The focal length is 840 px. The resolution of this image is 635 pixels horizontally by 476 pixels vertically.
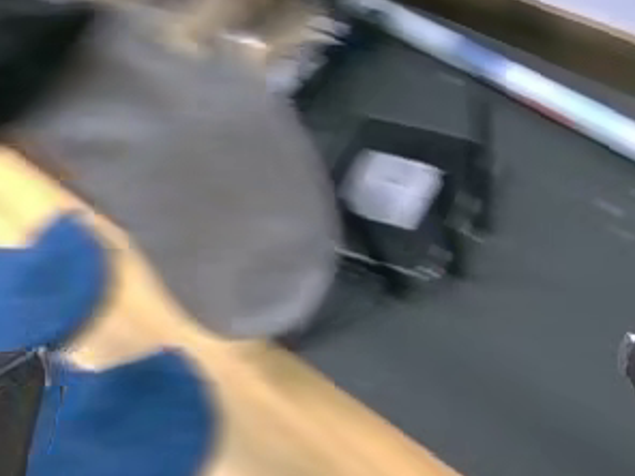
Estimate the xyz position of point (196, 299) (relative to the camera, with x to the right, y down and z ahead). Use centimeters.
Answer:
(-4.1, 2.1, 28.2)

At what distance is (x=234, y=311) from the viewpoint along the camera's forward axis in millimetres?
296

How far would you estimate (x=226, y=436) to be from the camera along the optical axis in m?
0.330

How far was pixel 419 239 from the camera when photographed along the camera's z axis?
1.011 metres

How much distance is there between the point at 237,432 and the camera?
12.98 inches

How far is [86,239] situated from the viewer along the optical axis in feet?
1.316

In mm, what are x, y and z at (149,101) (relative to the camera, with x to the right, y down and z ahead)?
(-42, -34, 206)

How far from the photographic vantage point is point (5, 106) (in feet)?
0.579

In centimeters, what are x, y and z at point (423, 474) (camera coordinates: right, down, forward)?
(3.8, 8.6, 30.2)

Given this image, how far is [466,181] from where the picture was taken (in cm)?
101.7

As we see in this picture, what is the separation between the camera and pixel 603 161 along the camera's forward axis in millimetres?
1084

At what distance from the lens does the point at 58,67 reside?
0.183 meters
